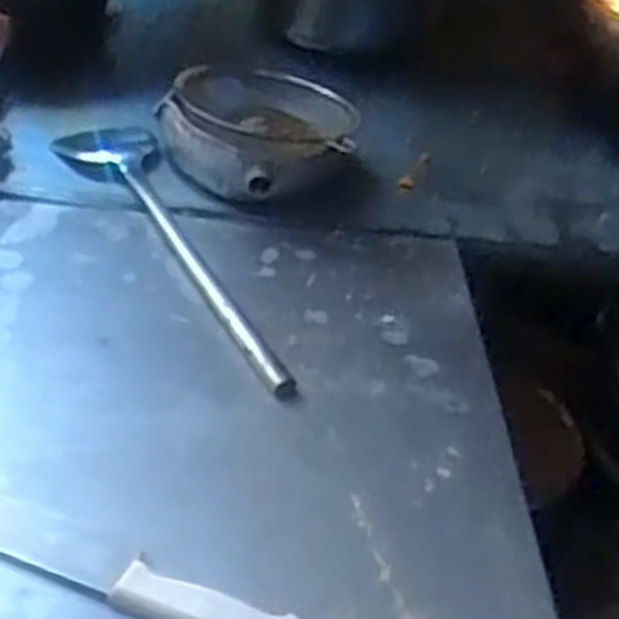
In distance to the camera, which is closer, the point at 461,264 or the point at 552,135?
the point at 461,264

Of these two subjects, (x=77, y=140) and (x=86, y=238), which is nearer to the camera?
(x=86, y=238)

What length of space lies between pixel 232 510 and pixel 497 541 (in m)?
0.202

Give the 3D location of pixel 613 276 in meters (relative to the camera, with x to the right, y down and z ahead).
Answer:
(0.336, -0.037, 1.204)

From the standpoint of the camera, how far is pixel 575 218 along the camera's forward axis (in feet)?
4.016

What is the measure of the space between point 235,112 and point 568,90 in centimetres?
44.6

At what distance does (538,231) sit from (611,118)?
10.27 inches

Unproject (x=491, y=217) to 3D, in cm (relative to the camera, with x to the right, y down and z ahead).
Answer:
(20.4, -10.5, 121.0)

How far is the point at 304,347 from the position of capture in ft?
3.098

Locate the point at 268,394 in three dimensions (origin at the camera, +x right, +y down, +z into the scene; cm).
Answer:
(-3.5, 7.1, 90.0)

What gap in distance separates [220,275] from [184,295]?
0.049 meters

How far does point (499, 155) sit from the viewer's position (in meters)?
1.308

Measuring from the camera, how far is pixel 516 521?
845 mm

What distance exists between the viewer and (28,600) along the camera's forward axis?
2.325 feet

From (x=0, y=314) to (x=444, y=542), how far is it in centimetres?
44.2

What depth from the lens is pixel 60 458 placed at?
2.666 feet

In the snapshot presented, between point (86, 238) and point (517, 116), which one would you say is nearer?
point (86, 238)

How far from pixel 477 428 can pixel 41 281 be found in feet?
1.382

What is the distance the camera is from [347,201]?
114.1 centimetres

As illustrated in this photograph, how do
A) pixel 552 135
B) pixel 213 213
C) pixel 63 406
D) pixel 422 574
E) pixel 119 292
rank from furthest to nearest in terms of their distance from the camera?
1. pixel 552 135
2. pixel 213 213
3. pixel 119 292
4. pixel 63 406
5. pixel 422 574

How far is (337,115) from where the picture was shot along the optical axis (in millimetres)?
1188

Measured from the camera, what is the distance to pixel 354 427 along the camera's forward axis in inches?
35.06

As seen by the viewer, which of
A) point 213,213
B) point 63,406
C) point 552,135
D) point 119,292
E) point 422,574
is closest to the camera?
point 422,574
